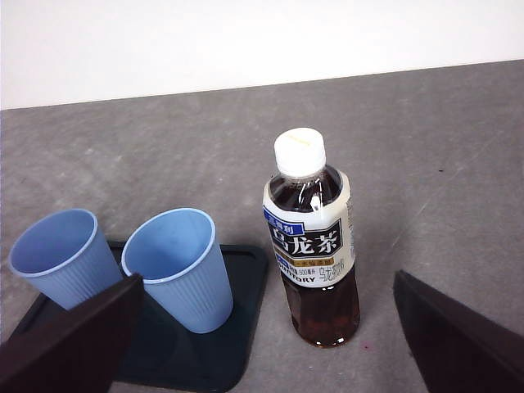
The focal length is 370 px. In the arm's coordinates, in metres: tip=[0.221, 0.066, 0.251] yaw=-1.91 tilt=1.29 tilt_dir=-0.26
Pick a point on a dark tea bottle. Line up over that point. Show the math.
Dark tea bottle: pixel (315, 245)
Where the gripper would land: below the image
Offset right in the image: about 0.011 m
Offset up in the image: about 0.089 m
Image right, in the arm's axes = (cos(yaw), sin(yaw)) = (cos(-1.91), sin(-1.91)) = (-0.333, -0.943)
Image up, in the arm's axes = (-sin(yaw), cos(yaw)) = (0.943, -0.333)
Move = offset right * image right + offset up * image up = 0.011 * (-0.333, -0.943) + 0.089 * (0.943, -0.333) = (0.080, -0.040) m
New position = tip + move = (0.221, 0.066) + (0.080, -0.040) = (0.301, 0.026) m
Distance to move = sqrt(0.080^2 + (-0.040)^2) = 0.089 m
Lined up already (within 0.02 m)? 0.089 >= 0.02, so no
